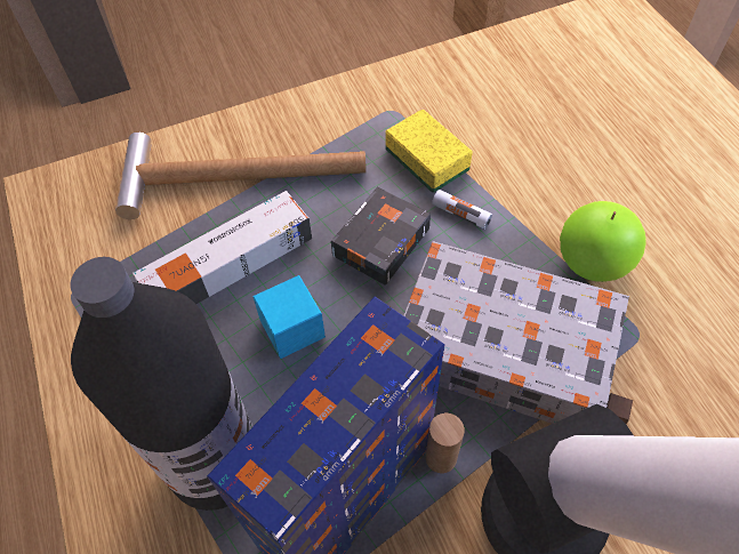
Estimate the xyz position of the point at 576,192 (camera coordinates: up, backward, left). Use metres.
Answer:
(0.095, -0.804, -0.233)

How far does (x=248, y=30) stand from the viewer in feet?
7.20

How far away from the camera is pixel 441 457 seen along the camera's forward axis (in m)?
0.60

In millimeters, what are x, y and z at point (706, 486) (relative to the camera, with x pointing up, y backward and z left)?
(-91, -312, -146)

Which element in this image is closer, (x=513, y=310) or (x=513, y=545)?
(x=513, y=545)

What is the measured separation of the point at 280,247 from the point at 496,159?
0.28 metres

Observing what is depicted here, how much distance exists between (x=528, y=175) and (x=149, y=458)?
525 millimetres

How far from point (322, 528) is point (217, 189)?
46.0cm

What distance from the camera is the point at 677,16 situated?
2.18 meters

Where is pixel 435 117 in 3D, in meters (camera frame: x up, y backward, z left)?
(0.197, -0.872, -0.081)

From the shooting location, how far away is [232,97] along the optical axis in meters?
2.04

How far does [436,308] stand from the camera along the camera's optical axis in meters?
0.66

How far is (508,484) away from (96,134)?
5.848ft

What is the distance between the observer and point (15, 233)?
2.588 ft

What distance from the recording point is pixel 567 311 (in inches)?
25.84

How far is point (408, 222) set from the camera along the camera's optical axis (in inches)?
29.44

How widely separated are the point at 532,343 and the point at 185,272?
1.132ft

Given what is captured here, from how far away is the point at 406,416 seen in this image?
49.6 cm

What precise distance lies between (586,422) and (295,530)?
22.2 cm
